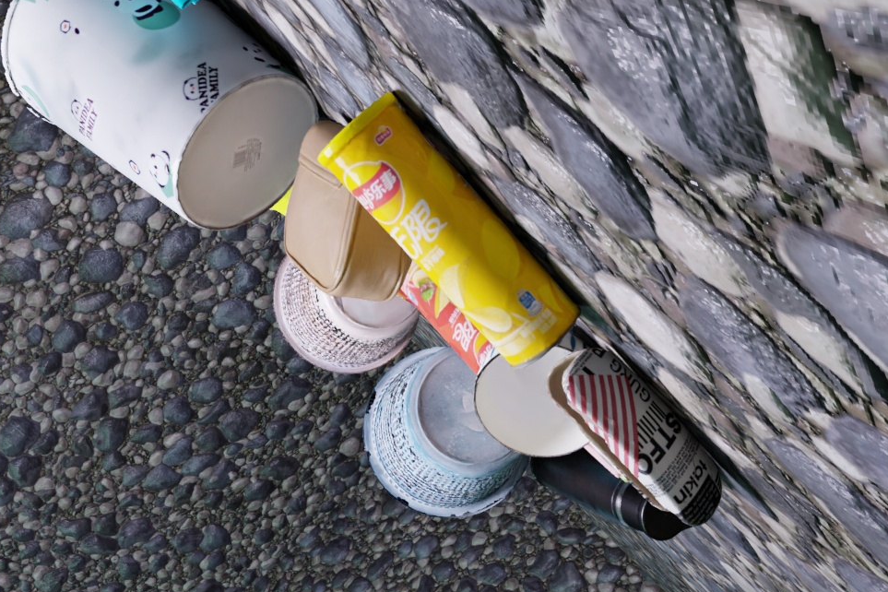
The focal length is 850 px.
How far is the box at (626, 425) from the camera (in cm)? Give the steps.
Edges: (565, 366), (713, 514)
Physical size across the line of sight ≈ 16.7 cm
Apparent size = sqrt((713 - 565)^2 + (514 - 366)^2) = 209 px
Depth = focal length * physical size / apparent size = 850 * 16.7 / 209 = 67.9 cm
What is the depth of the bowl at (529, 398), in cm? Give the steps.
Edges: (567, 334), (567, 454)
Physical size across the line of sight ≈ 10.5 cm
Apparent size = 454 - 334 = 120 px
Depth = focal length * physical size / apparent size = 850 * 10.5 / 120 = 74.4 cm
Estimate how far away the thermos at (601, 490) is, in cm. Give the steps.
Edges: (533, 458), (673, 537)
Physical size across the line of sight ≈ 18.9 cm
Apparent size = sqrt((673 - 533)^2 + (537 - 458)^2) = 161 px
Depth = focal length * physical size / apparent size = 850 * 18.9 / 161 = 99.8 cm
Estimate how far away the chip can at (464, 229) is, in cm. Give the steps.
Edges: (350, 123), (548, 350)
Physical size across the line of sight ≈ 22.1 cm
Apparent size = sqrt((548 - 350)^2 + (350 - 123)^2) = 301 px
Depth = focal length * physical size / apparent size = 850 * 22.1 / 301 = 62.4 cm
